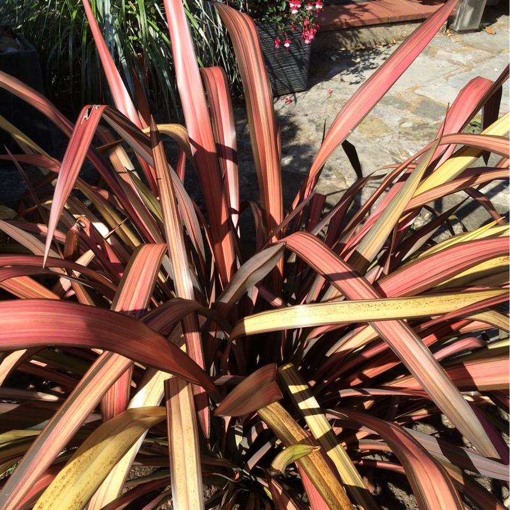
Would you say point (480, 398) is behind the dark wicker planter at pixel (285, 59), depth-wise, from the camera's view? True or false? false
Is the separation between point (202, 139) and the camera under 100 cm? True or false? false
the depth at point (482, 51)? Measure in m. Maybe 4.322 m.
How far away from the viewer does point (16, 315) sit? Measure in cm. 170.4 cm, roughly.
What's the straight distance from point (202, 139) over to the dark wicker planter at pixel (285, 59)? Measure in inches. That's roughly 64.8 in.
